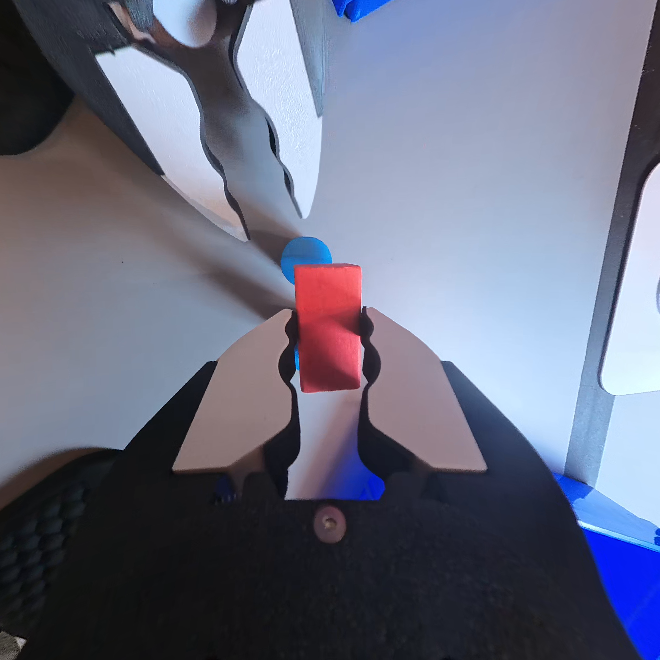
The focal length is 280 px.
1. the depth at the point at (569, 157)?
roughly 22.8cm
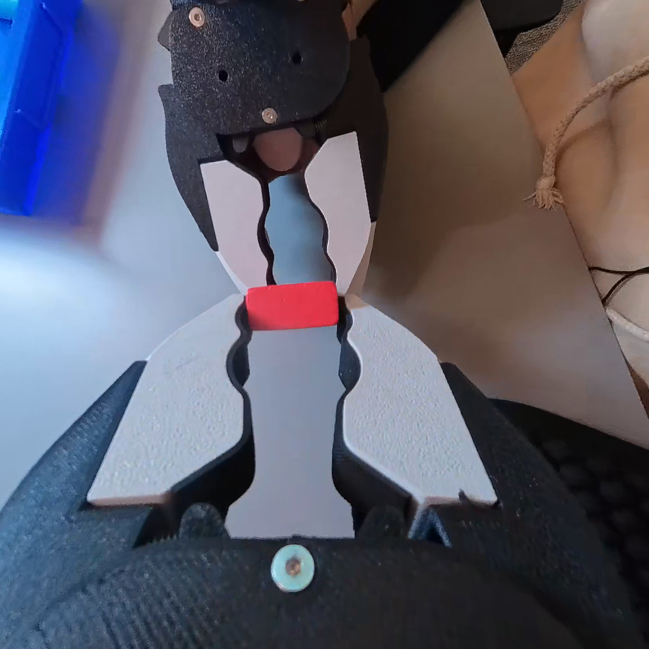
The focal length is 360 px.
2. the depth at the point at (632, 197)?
roughly 20.8cm
